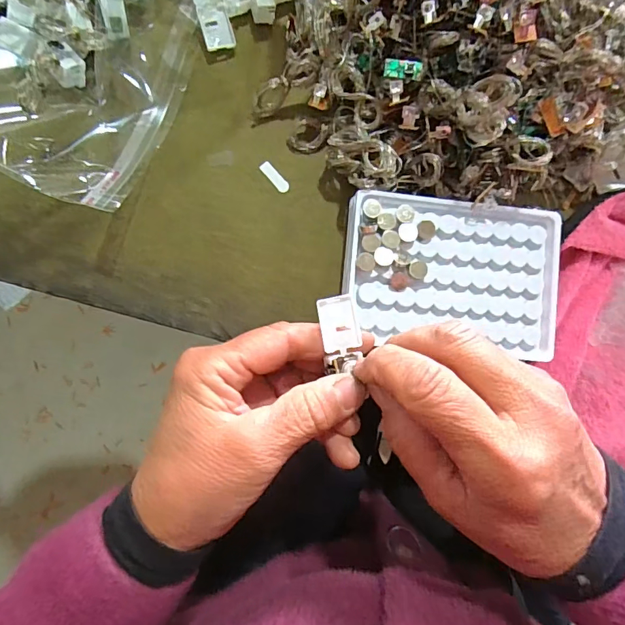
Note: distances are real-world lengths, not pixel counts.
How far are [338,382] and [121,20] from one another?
0.843 ft

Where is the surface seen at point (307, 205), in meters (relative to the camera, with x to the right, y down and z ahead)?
(-0.003, -0.071, 0.297)

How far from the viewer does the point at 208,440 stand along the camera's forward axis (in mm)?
194

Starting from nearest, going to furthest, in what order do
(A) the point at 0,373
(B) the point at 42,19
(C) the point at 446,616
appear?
(C) the point at 446,616
(B) the point at 42,19
(A) the point at 0,373

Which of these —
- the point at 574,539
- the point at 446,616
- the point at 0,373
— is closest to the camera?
the point at 574,539

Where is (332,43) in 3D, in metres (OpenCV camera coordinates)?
(0.012, -0.165, 0.275)

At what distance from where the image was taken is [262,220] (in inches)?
11.57

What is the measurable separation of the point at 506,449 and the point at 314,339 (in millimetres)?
99

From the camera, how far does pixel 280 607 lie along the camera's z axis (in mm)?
232

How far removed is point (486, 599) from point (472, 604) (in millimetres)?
15

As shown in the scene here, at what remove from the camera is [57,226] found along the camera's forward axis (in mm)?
281

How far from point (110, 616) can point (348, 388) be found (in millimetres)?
143

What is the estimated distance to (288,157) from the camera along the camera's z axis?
0.298 m

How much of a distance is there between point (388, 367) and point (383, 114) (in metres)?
0.168

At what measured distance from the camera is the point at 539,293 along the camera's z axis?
0.283 meters

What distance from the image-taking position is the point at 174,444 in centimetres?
19.7

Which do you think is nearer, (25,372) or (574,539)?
(574,539)

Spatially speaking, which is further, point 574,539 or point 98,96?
point 98,96

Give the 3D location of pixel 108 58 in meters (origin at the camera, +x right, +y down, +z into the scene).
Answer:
(-0.131, -0.162, 0.286)

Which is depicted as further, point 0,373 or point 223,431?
point 0,373

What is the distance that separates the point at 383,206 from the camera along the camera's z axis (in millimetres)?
271

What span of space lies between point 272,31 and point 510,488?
306 mm

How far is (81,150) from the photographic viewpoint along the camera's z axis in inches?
10.77
